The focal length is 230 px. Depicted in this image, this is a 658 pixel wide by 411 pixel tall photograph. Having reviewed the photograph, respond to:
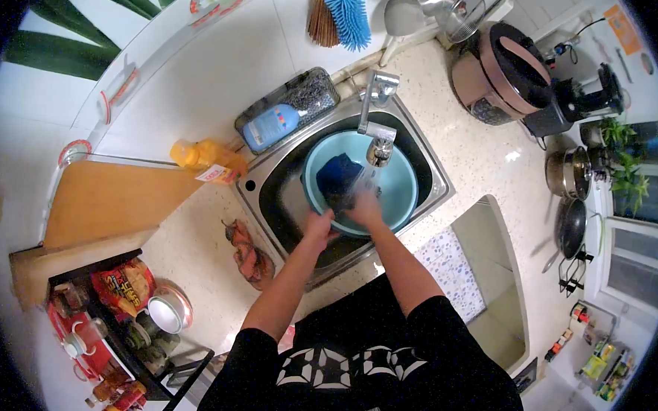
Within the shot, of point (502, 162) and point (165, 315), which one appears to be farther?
point (502, 162)

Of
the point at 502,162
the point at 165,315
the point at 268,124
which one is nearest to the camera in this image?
the point at 268,124

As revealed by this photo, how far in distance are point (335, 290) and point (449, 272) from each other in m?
1.18

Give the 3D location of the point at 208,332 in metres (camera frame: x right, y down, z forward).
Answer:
(-0.437, 0.473, 0.665)

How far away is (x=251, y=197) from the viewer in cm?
63.5

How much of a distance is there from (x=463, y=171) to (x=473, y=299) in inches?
53.57

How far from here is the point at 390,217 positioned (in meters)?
0.71

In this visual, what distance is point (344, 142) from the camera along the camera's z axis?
745mm

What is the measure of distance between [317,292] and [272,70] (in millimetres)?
592

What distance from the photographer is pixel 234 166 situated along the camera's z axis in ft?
1.96

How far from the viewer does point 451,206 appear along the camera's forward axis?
24.82 inches

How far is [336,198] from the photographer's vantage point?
0.73 meters

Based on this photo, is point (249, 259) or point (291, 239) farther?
point (291, 239)

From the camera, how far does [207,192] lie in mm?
622

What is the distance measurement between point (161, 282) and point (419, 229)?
0.90 m

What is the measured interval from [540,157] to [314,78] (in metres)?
0.88

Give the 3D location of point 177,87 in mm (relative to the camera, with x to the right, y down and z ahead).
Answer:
(-233, -179, 261)

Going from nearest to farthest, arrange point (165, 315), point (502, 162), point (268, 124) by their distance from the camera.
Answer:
point (268, 124) < point (165, 315) < point (502, 162)

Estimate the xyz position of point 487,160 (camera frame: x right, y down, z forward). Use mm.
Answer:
(529, -145, 626)

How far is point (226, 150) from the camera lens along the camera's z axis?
56.5 cm

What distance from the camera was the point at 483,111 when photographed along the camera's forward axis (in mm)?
505

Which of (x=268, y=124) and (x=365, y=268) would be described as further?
(x=365, y=268)

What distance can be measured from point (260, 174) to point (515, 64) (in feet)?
2.56
